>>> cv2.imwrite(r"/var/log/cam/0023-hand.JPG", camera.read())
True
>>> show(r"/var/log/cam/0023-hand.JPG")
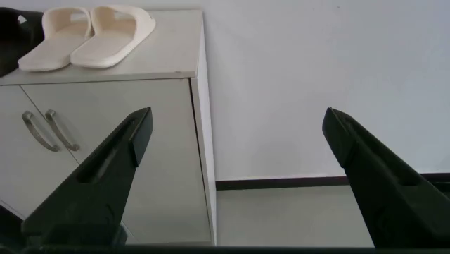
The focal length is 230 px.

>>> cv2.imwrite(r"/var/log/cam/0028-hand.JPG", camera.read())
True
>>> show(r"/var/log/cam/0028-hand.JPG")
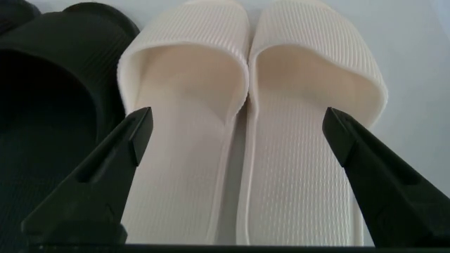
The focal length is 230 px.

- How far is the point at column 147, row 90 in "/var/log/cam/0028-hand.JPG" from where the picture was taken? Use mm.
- roughly 221 mm
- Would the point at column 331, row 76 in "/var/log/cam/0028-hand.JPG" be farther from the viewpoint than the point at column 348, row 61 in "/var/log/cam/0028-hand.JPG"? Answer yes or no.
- yes
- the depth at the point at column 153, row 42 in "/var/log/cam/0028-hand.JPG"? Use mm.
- roughly 154 mm
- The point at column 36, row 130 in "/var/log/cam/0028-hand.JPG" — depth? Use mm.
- roughly 223 mm
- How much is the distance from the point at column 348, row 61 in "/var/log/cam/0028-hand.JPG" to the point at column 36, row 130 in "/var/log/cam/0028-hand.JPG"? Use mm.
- roughly 281 mm
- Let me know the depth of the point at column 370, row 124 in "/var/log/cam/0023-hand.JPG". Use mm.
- roughly 836 mm
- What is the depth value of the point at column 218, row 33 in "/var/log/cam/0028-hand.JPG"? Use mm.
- roughly 163 mm
